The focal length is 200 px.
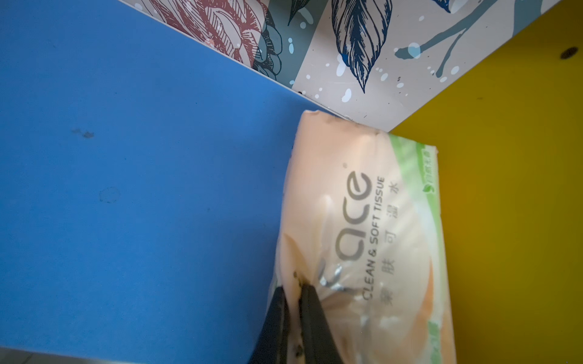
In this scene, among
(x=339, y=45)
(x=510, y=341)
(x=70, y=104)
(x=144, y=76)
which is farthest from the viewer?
(x=339, y=45)

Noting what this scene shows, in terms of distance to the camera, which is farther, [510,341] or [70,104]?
[70,104]

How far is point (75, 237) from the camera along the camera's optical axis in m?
0.103

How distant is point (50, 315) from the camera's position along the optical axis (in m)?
0.090

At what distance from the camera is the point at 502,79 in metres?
0.143

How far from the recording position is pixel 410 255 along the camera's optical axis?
9.7 centimetres

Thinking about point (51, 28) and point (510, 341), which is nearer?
point (510, 341)

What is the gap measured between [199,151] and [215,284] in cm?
8.2

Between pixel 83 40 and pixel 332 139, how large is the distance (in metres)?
0.180

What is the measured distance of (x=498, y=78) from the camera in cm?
14.5

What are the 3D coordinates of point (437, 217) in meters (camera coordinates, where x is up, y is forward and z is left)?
(-0.019, 0.113, -0.081)

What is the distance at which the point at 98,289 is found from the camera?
0.099 meters

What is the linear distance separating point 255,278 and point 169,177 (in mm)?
80

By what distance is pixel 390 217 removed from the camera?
0.102 metres

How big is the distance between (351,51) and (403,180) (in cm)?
35.6

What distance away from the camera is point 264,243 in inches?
5.37

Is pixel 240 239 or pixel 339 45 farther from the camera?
pixel 339 45

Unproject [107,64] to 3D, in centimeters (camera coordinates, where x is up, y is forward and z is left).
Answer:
(7.4, 13.9, 12.6)

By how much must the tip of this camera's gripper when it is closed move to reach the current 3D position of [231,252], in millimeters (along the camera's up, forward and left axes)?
(9, 32, 38)

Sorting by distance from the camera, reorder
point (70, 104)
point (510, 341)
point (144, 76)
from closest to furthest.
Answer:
1. point (510, 341)
2. point (70, 104)
3. point (144, 76)

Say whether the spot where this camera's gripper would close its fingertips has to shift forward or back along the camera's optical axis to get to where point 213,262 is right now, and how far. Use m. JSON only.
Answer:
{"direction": "forward", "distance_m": 0.026}

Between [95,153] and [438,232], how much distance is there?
7.75 inches

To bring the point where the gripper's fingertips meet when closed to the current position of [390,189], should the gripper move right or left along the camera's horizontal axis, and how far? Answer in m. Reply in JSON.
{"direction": "right", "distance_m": 0.051}

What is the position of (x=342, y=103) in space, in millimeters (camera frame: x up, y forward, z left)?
(164, 470, -117)

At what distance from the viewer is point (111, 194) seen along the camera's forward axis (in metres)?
0.114

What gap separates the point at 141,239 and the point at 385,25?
43.2cm

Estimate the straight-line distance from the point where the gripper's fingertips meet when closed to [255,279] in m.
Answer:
0.040
